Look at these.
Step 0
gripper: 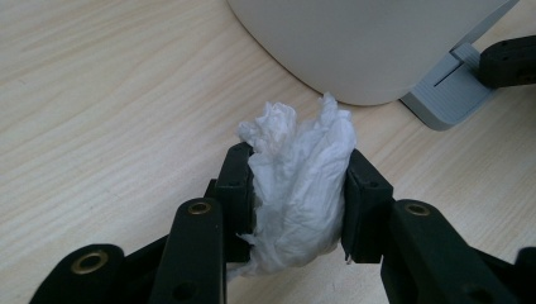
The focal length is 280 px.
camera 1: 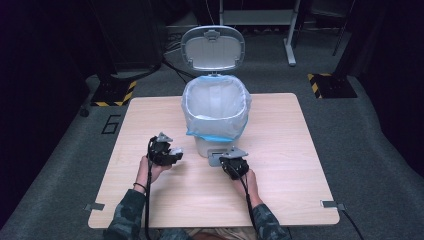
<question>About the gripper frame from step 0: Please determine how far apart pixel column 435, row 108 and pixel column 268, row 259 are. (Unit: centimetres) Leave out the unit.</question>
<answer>14.8</answer>
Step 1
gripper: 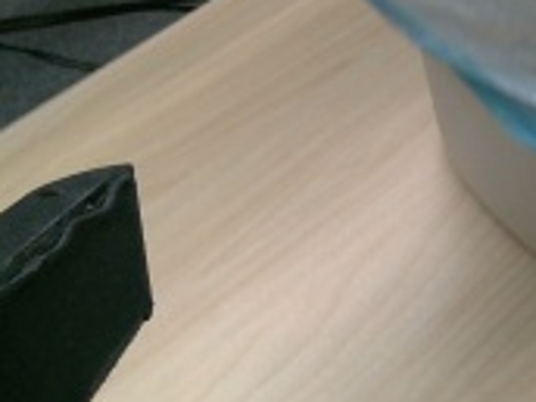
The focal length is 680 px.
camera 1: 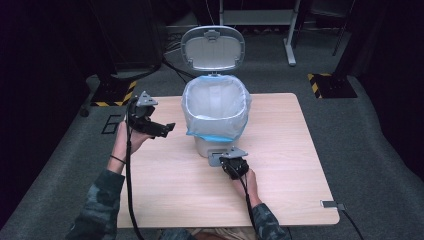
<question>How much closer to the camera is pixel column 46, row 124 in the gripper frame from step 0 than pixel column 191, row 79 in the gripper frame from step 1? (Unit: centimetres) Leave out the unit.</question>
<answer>28.2</answer>
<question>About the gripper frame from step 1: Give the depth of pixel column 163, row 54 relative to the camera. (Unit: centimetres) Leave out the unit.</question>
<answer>46.6</answer>
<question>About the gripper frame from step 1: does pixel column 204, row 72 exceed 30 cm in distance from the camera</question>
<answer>yes</answer>
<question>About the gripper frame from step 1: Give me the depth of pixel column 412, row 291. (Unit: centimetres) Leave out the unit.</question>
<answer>33.0</answer>
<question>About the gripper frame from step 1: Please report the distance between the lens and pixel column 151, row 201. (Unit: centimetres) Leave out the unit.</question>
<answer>40.8</answer>
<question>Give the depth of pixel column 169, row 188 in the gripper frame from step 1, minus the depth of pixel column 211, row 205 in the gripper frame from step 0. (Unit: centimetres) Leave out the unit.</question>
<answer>33.6</answer>
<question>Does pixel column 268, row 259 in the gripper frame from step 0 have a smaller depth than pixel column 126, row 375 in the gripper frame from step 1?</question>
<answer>yes</answer>
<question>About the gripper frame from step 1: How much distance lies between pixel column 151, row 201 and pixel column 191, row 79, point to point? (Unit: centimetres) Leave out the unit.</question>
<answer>8.8</answer>
